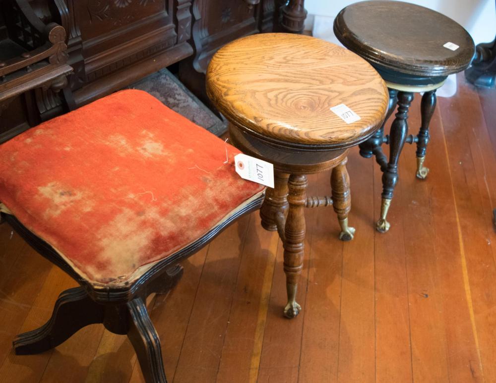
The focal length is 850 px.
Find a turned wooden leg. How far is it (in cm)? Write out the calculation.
Location: (294, 241)
Opposite edges: (290, 317), (298, 175)
Size in the image = √((298 − 290)² + (317 − 175)²) = 142 px
Real size ≈ 31.2 cm
Distance = focal length × real size ÷ size in the image = 850 × 31.2 ÷ 142 = 186.8 cm
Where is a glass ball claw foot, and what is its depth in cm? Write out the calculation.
Location: (383, 214)
Opposite edges: (381, 232), (386, 198)
Size in the image = √((386 − 381)² + (232 − 198)²) = 34 px
Real size ≈ 9.1 cm
Distance = focal length × real size ÷ size in the image = 850 × 9.1 ÷ 34 = 227.5 cm
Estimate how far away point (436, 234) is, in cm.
226.4
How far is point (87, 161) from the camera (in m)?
1.542
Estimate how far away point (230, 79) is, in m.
1.697
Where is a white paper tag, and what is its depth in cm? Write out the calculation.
Location: (254, 170)
Opposite edges: (234, 159), (273, 179)
Size in the image = √((273 − 234)² + (179 − 159)²) = 44 px
Real size ≈ 8.1 cm
Distance = focal length × real size ÷ size in the image = 850 × 8.1 ÷ 44 = 156.5 cm
